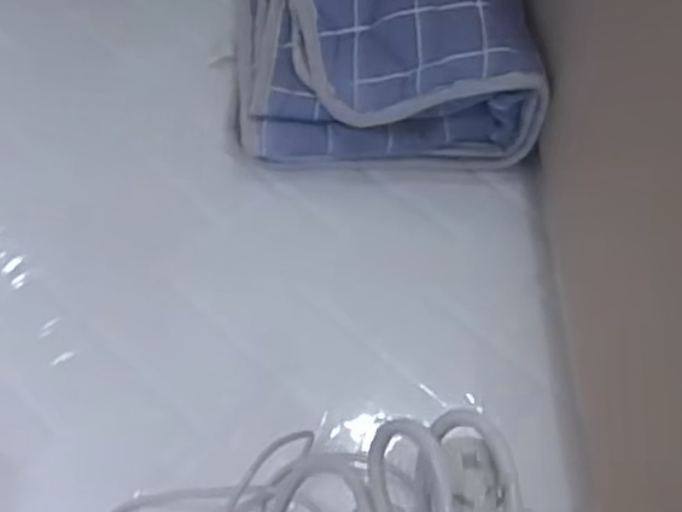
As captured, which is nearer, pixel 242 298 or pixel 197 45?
pixel 242 298

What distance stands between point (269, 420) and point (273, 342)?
100mm

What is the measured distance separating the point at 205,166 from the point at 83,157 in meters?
0.168

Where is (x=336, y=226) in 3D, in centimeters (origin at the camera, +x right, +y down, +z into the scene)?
(-0.6, -3.8, 102.7)

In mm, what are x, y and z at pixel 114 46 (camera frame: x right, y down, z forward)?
(-348, -322, 1224)

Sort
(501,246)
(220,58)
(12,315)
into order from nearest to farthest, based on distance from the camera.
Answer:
1. (12,315)
2. (501,246)
3. (220,58)

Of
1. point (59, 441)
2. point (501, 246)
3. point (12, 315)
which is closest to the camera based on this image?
point (59, 441)

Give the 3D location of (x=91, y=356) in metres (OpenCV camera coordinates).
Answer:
(-0.282, 0.113, 0.914)

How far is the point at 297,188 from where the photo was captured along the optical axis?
1049 mm

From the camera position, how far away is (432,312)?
970mm

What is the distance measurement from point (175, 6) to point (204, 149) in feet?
1.096

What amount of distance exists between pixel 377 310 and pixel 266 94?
0.320 m

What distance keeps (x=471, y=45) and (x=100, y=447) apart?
639mm

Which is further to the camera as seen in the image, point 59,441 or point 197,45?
point 197,45

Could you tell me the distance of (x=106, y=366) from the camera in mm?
911

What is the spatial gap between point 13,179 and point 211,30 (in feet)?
1.197

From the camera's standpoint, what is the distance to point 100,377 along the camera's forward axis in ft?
2.961

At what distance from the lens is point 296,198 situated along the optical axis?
104.2cm

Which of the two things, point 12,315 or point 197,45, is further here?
point 197,45

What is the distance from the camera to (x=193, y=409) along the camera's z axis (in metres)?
0.895

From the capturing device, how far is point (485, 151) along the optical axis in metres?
1.100

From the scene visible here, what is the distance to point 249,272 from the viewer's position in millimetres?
990

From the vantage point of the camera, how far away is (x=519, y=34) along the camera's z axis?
104.5cm
